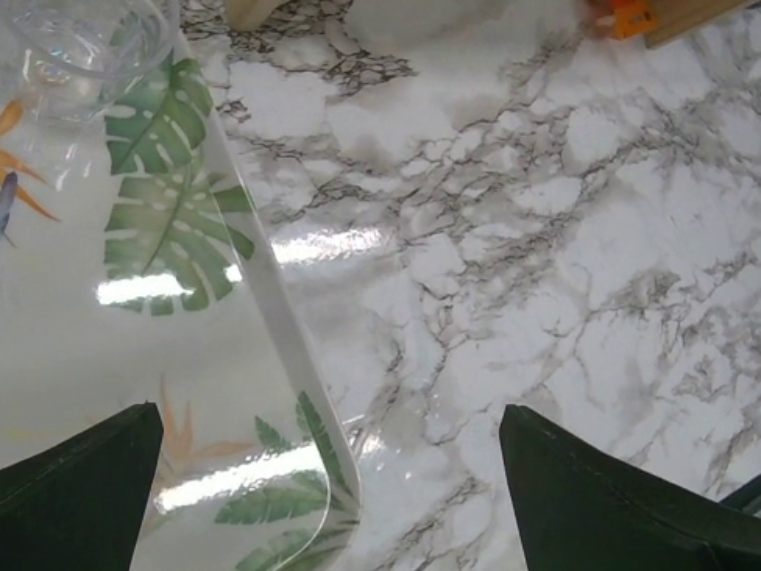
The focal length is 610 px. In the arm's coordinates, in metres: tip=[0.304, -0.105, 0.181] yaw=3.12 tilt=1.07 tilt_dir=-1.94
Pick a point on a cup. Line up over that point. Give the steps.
Cup: at (81, 28)
Where the gripper would land: (159, 410)
Error right in the image ~ -0.044 m
Error up in the image ~ 0.170 m
Image right, in the arm's axes = (cos(yaw), sin(yaw)) = (cos(3.12), sin(3.12)) = (-1.000, 0.022)
Image up, in the arm's axes = (-sin(yaw), cos(yaw)) = (-0.022, -1.000)
Move = error right * image right + error up * image up = -0.044 * (-1.000, 0.022) + 0.170 * (-0.022, -1.000) = (0.040, -0.171) m
Target = tip + move = (0.304, -0.105) + (0.040, -0.171) = (0.344, -0.276) m
Length of the move = sqrt(0.040**2 + (-0.171)**2) = 0.176 m
Lined up before moving (within 0.02 m)? 0.176 >= 0.02, so no
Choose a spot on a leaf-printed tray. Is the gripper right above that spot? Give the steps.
Leaf-printed tray: at (55, 278)
Where the gripper would land: (159, 410)
Error right in the image ~ -0.048 m
Error up in the image ~ 0.057 m
Image right, in the arm's axes = (cos(yaw), sin(yaw)) = (cos(3.12), sin(3.12)) = (-1.000, 0.022)
Image up, in the arm's axes = (-sin(yaw), cos(yaw)) = (-0.022, -1.000)
Move = error right * image right + error up * image up = -0.048 * (-1.000, 0.022) + 0.057 * (-0.022, -1.000) = (0.047, -0.058) m
Target = tip + move = (0.304, -0.105) + (0.047, -0.058) = (0.351, -0.163) m
Length of the move = sqrt(0.047**2 + (-0.058)**2) = 0.075 m
Lined up (within 0.02 m)? 0.075 >= 0.02, so no
